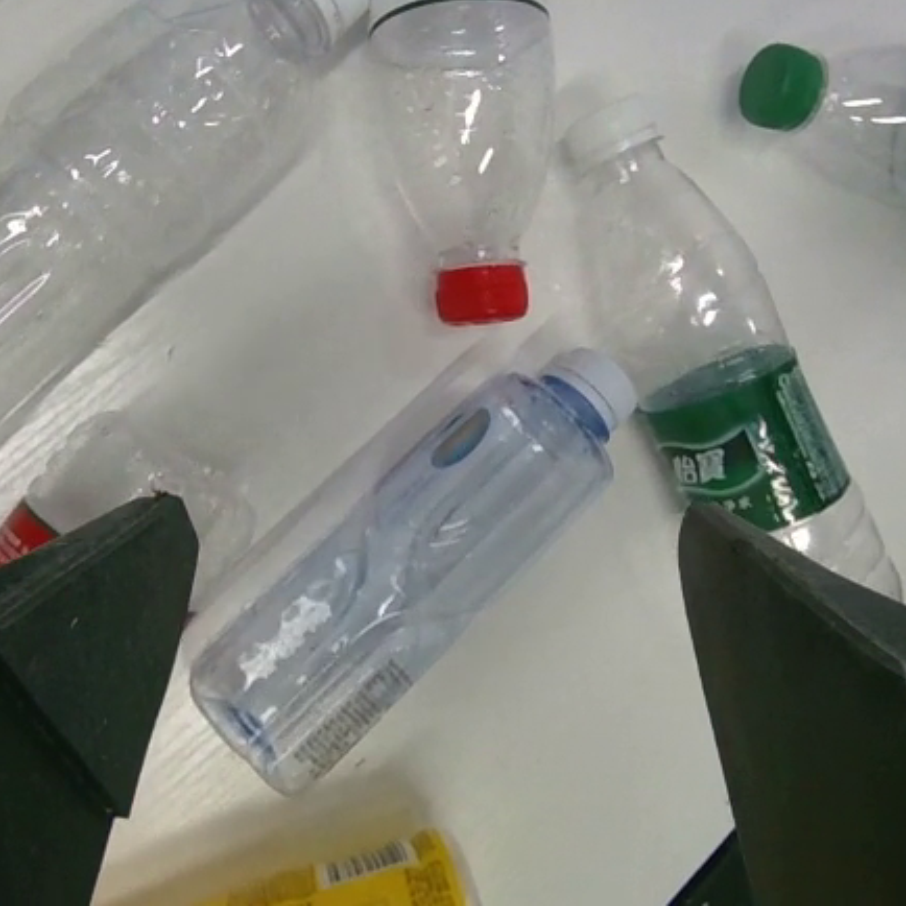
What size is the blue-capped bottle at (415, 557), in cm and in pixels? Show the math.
Physical size: about 18.0 cm
Edge pixels: (230, 744), (612, 361)
Apparent size = sqrt((612 - 230)^2 + (744 - 361)^2) = 541 px
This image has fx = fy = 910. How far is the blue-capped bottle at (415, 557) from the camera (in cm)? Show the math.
Depth = focal length * physical size / apparent size = 910 * 18.0 / 541 = 30.3 cm
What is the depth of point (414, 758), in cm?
34.3
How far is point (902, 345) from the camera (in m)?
0.421
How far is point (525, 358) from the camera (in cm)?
35.8
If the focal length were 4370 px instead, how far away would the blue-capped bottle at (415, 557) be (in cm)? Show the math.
Depth = focal length * physical size / apparent size = 4370 * 18.0 / 541 = 145.4 cm
